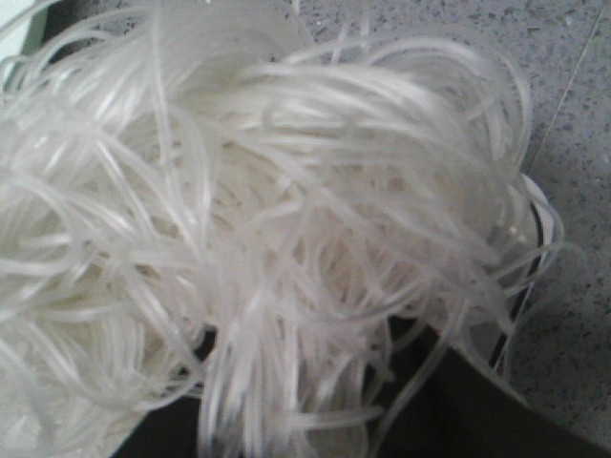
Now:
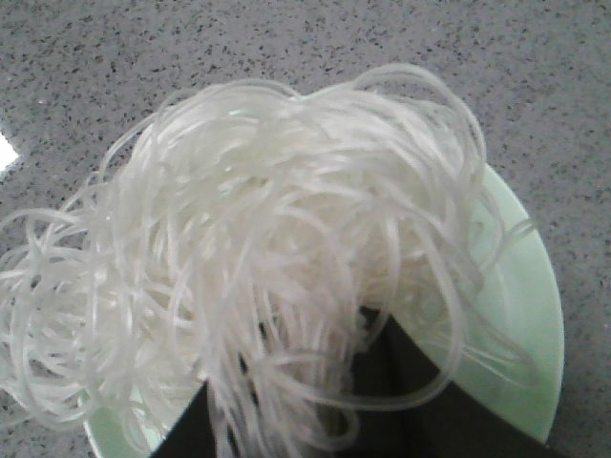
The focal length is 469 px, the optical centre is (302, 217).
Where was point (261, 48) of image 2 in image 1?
out of view
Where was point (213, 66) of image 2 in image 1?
out of view
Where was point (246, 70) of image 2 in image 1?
out of view
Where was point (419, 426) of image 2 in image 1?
on the gripper
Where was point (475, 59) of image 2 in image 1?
out of view
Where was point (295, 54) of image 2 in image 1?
out of view
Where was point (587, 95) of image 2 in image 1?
out of view
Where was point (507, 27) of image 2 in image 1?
out of view
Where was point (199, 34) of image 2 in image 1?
out of view
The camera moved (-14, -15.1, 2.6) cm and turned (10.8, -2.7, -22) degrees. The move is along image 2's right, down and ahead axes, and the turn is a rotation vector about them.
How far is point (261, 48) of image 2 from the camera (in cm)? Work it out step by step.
Same point in image 1: out of view, so can't triangulate
Depth ≈ 24.0 cm
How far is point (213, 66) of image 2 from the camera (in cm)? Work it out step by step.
Same point in image 1: out of view, so can't triangulate
Depth ≈ 23.6 cm
